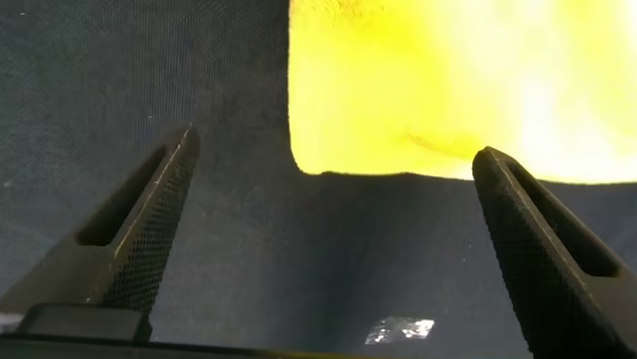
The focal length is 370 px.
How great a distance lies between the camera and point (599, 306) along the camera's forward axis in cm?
7.1

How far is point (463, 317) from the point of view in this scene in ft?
1.03

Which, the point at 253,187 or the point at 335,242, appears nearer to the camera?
the point at 253,187

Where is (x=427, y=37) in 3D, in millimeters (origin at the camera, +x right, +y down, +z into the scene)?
(54, -70, 182)

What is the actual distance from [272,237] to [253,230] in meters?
0.01

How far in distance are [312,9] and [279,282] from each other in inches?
6.59

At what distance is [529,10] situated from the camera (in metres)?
0.19

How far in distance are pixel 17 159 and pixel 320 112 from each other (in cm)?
15.0

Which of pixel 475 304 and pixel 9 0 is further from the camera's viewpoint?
pixel 475 304

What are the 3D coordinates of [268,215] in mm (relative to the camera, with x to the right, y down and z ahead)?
(-30, 21, 216)

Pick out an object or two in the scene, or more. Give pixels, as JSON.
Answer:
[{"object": "yellow towel", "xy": [465, 80]}]

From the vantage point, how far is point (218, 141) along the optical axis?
18.8cm

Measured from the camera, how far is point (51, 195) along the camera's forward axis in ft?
0.59

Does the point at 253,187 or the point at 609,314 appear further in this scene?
the point at 253,187

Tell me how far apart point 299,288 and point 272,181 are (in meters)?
0.09

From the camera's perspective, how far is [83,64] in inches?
6.13

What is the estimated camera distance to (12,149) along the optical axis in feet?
0.54

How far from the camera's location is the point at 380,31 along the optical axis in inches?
6.90
